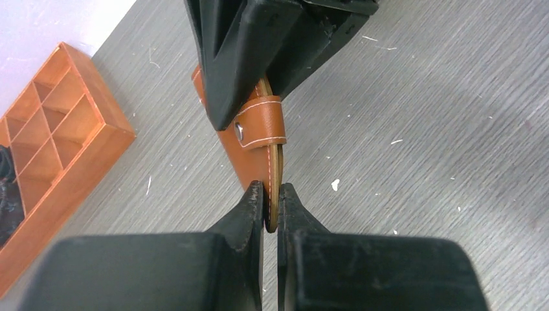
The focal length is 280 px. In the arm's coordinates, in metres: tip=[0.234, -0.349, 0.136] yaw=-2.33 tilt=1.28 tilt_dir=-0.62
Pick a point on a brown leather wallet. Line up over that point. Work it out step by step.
Brown leather wallet: at (252, 138)
Going straight down, the gripper lands at: (325, 222)
Error right in the picture ≈ 0.003 m
Error up in the picture ≈ 0.018 m
Picture right, in the arm's axes = (cos(yaw), sin(yaw)) = (cos(-2.33), sin(-2.33)) = (-0.688, -0.725)
Picture up, in the arm's axes = (-sin(yaw), cos(yaw)) = (0.725, -0.688)
Move = error right * picture right + error up * picture up = 0.003 * (-0.688, -0.725) + 0.018 * (0.725, -0.688) = (0.011, -0.015) m
Target = tip + move = (0.234, -0.349) + (0.011, -0.015) = (0.245, -0.364) m
Length of the move = sqrt(0.011^2 + (-0.015)^2) = 0.019 m
Already lined up (within 0.02 m)? 0.019 < 0.02, so yes
